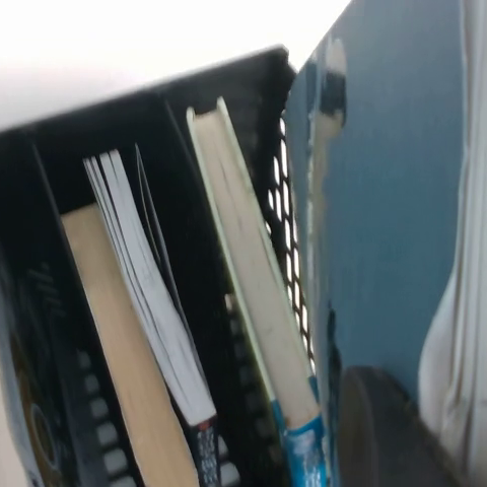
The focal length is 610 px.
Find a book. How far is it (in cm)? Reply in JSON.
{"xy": [265, 311], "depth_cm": 30.3}
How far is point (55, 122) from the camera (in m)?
0.33
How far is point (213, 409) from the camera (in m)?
0.28
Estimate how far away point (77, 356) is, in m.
0.53
